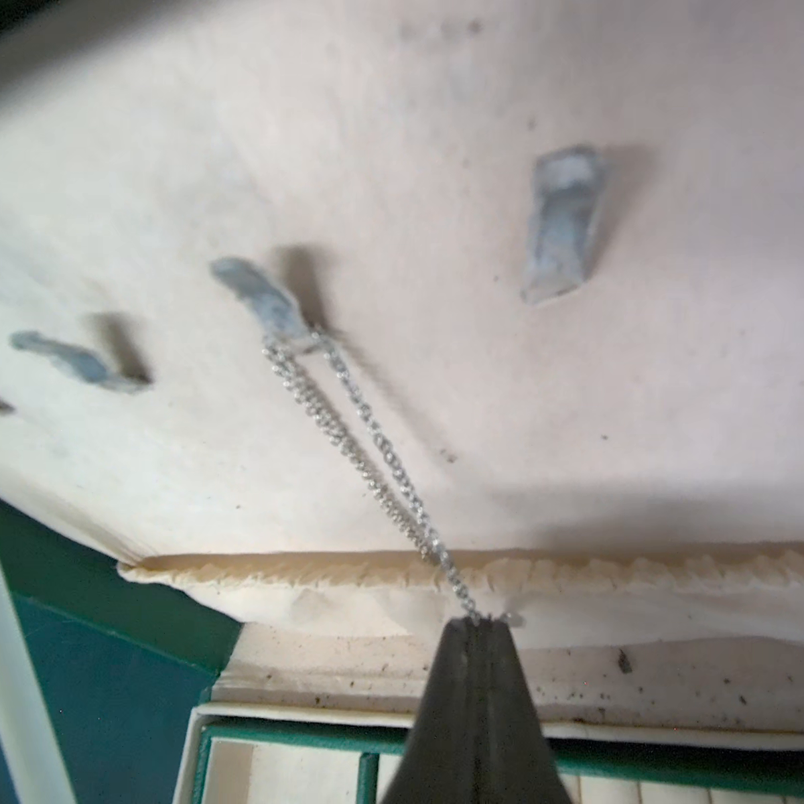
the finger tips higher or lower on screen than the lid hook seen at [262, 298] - lower
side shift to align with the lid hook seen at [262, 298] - left by 3.0 cm
